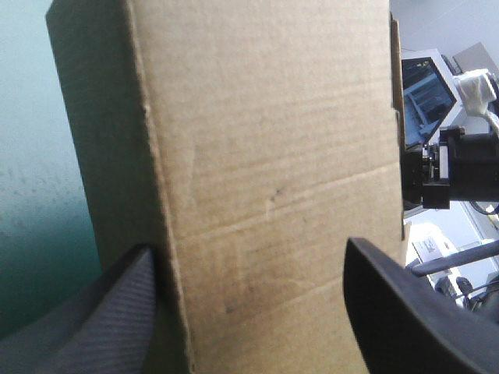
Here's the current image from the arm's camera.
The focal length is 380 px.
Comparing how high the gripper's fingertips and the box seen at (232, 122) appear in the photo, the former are lower.
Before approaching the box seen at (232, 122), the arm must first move 0.6 centimetres to the left and 4.3 centimetres up.
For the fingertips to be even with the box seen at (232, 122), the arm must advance 1.5 centimetres.
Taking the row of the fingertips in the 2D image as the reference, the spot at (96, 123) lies above it.
